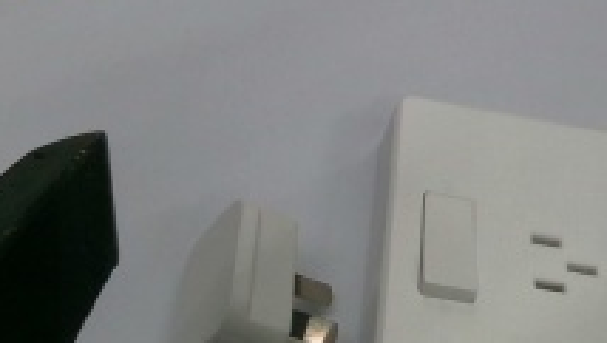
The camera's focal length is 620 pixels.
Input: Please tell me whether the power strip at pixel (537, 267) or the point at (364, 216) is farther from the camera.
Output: the point at (364, 216)
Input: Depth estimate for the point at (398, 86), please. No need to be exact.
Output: 223 millimeters
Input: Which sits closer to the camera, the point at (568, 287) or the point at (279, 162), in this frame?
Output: the point at (568, 287)
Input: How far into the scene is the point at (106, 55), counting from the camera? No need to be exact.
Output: 217 millimeters
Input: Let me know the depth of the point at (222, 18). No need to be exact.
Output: 232 millimeters
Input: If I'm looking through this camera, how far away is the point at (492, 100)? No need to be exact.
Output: 223 millimeters
